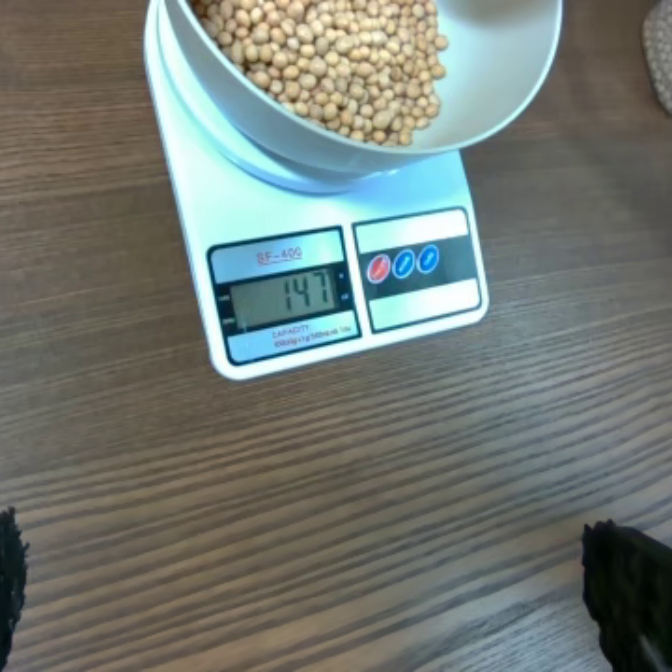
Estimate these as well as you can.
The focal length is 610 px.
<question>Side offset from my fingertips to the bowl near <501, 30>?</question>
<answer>0.083 m to the right to line up with the bowl near <501, 30>.</answer>
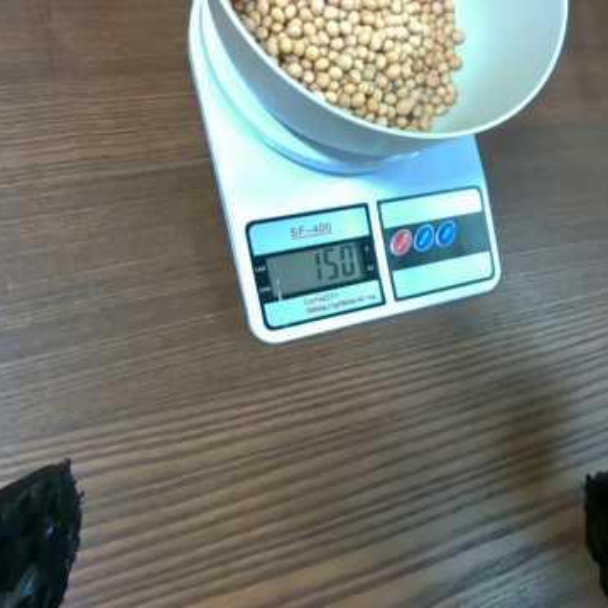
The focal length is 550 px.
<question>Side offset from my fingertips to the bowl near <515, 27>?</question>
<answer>0.084 m to the right to line up with the bowl near <515, 27>.</answer>
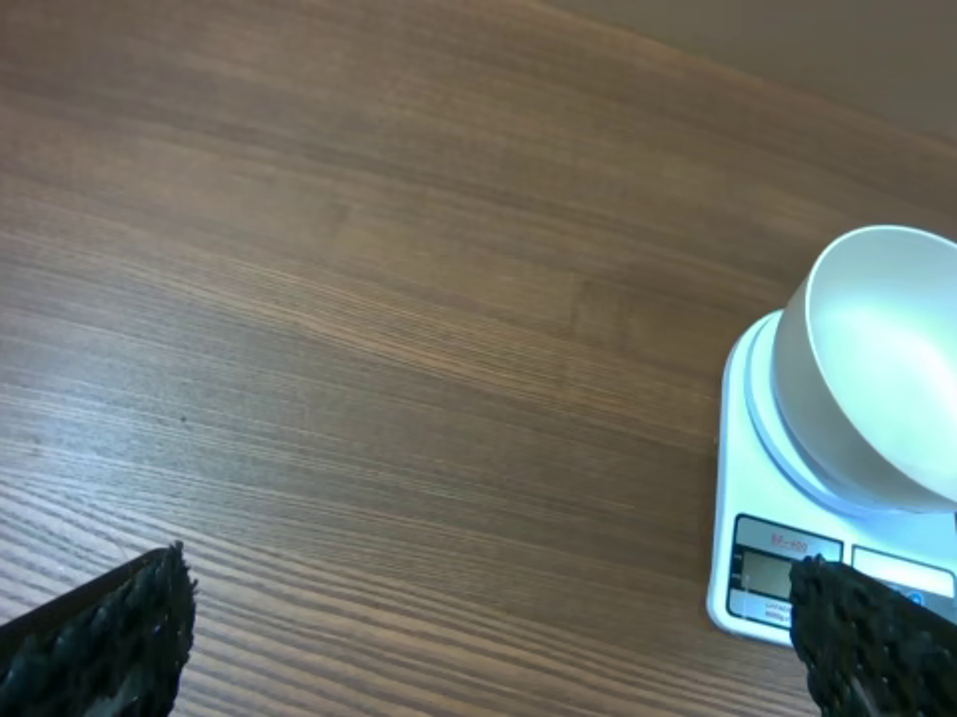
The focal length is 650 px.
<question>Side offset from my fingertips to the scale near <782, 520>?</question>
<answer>0.154 m to the right to line up with the scale near <782, 520>.</answer>
